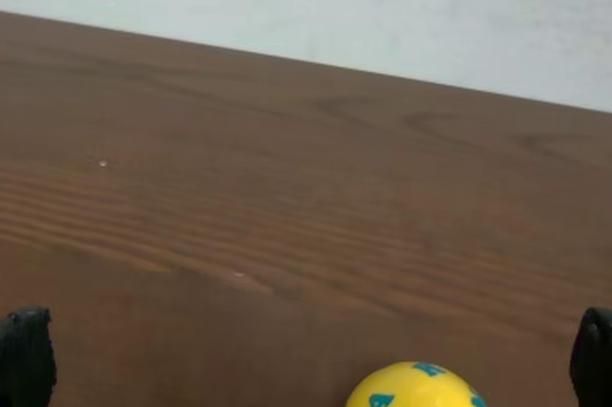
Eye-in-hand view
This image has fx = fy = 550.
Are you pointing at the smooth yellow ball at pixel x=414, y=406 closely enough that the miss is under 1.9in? no
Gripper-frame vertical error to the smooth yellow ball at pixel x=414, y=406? 4.1in down
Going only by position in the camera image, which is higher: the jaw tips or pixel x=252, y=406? the jaw tips
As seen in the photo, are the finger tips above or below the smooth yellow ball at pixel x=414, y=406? above
